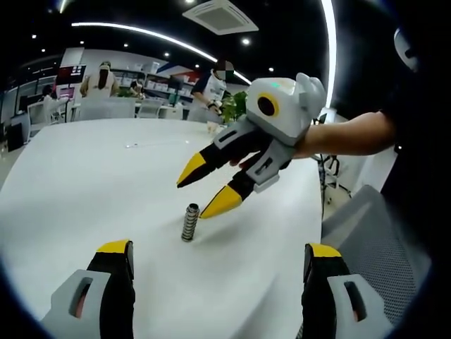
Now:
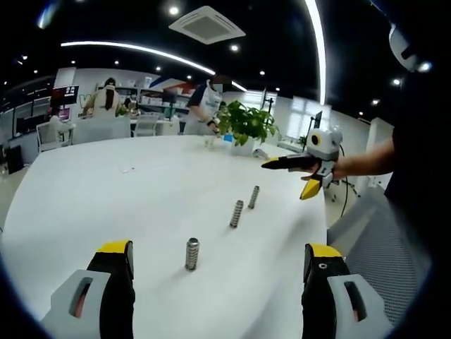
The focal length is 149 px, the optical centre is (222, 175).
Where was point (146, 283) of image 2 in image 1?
[140, 250]
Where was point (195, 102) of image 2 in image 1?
[199, 89]
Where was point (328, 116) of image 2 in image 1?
[332, 119]
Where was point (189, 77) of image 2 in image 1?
[197, 66]
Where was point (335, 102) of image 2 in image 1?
[340, 105]
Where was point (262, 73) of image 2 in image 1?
[271, 69]
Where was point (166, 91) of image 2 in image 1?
[173, 78]
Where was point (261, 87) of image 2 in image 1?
hidden
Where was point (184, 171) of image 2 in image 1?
[186, 152]
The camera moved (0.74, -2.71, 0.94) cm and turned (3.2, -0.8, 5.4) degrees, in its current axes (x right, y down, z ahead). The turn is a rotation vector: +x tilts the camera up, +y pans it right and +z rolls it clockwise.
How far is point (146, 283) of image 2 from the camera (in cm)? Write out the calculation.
In image 1: (140, 250)
Lens distortion: too large to triangulate
Depth ≈ 13.3 cm
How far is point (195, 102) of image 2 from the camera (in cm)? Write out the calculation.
In image 1: (199, 89)
Lens distortion: too large to triangulate
Depth ≈ 129.7 cm
